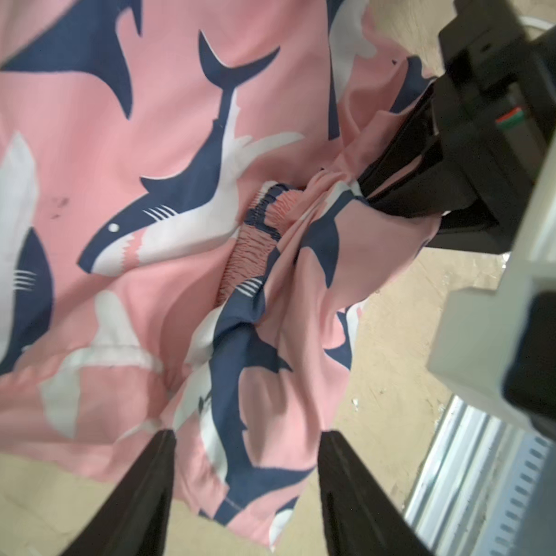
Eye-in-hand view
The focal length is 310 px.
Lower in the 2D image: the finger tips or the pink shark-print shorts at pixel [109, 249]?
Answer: the finger tips
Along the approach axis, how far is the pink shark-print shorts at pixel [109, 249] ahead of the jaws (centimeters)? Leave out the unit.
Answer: 8.4
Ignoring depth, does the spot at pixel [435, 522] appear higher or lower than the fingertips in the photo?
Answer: lower
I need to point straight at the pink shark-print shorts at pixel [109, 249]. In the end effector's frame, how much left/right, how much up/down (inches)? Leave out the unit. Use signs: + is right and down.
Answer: (-2.9, -1.0)
